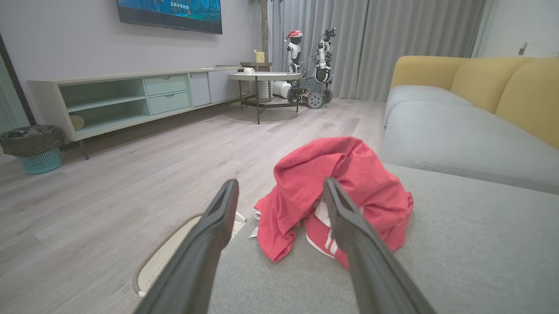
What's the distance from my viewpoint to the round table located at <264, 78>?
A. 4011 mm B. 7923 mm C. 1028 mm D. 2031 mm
D
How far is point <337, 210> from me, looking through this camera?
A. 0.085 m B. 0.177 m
A
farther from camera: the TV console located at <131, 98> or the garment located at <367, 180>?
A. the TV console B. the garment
A
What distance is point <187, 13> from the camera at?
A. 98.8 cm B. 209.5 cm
B
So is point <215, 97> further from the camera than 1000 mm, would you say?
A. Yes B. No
A
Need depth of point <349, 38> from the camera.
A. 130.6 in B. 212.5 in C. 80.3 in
A
